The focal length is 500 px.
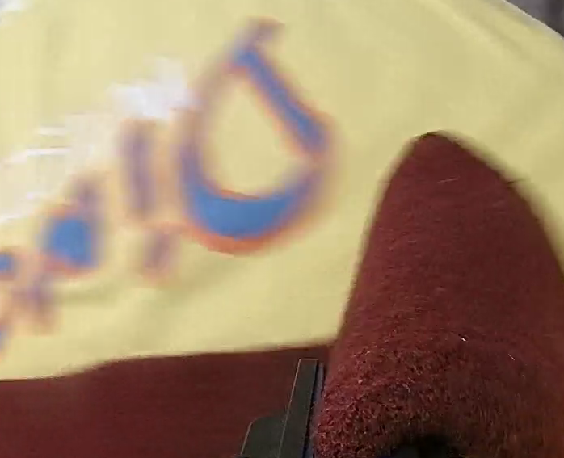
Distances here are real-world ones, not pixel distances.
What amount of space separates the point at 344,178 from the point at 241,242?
8.2cm

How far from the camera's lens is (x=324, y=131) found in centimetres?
36.7

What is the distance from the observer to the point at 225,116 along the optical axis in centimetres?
41.4

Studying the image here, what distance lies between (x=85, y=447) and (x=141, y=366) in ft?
0.218

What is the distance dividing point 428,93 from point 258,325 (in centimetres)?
21.3

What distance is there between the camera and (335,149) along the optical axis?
35.3cm

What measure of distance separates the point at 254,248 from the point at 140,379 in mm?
113

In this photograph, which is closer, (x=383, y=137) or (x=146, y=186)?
(x=383, y=137)

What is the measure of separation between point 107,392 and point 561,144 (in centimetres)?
34.5

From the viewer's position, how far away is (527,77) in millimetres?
339

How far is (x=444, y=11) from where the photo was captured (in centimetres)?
40.9

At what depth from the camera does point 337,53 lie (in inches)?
16.36

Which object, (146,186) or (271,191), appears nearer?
(271,191)

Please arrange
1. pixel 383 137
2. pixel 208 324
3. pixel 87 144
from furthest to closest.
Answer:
pixel 87 144 → pixel 383 137 → pixel 208 324

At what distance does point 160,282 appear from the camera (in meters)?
0.332

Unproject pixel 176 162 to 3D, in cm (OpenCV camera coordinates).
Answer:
(-8.7, -5.4, 40.0)

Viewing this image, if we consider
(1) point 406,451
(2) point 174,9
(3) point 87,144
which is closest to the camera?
(1) point 406,451

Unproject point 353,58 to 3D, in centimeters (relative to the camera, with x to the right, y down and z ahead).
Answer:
(5.8, -14.5, 40.5)

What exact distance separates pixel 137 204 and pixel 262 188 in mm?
107

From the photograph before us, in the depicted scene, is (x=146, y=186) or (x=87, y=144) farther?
(x=87, y=144)

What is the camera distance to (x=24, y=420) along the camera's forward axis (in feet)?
0.990

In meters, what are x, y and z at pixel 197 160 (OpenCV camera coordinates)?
(-0.068, -0.054, 0.393)

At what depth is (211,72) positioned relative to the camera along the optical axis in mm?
460
